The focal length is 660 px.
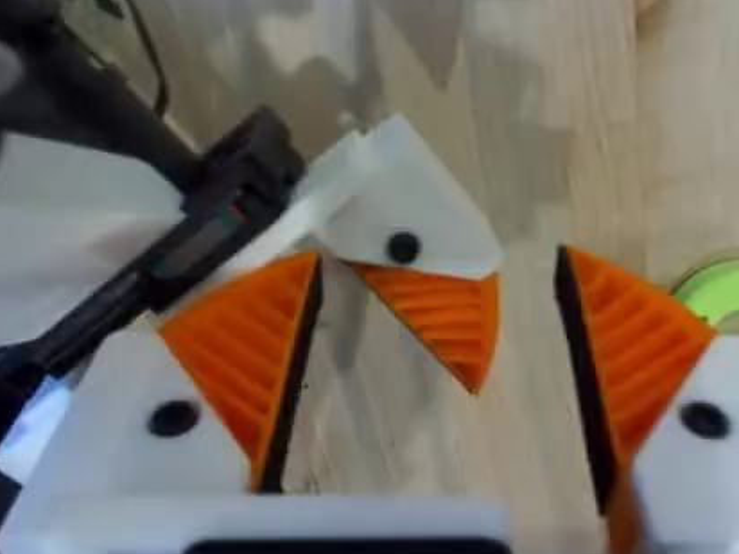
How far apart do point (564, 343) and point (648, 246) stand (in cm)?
8.3

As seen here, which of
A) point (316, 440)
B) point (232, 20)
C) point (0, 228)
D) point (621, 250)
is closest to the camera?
point (0, 228)

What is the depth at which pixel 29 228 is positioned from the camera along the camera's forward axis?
5.41 inches

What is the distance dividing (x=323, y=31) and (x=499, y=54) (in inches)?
3.66

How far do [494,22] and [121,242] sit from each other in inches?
9.50

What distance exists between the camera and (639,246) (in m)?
0.388

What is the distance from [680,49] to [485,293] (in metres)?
0.217

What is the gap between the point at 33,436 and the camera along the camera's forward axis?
22.9 cm

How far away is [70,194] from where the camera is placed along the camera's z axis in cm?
14.6

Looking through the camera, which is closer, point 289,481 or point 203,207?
point 203,207

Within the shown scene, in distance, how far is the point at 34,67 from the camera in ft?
0.566

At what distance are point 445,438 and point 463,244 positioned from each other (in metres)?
0.287

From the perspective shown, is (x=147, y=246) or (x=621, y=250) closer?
(x=147, y=246)

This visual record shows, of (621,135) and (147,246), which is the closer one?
(147,246)

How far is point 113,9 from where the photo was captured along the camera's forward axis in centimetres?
33.8

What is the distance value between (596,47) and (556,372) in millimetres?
209

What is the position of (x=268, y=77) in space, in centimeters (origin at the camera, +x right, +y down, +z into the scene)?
(-5.3, -10.6, 35.1)

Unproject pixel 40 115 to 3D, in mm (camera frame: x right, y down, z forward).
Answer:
(-78, -39, 163)

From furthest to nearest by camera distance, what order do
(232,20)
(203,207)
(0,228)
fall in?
(232,20) > (203,207) > (0,228)

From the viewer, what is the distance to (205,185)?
183 mm

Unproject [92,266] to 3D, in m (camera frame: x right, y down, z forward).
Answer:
(-0.068, -0.003, 0.169)

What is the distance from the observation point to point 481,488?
0.480 m

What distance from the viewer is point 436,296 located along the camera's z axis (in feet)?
0.706
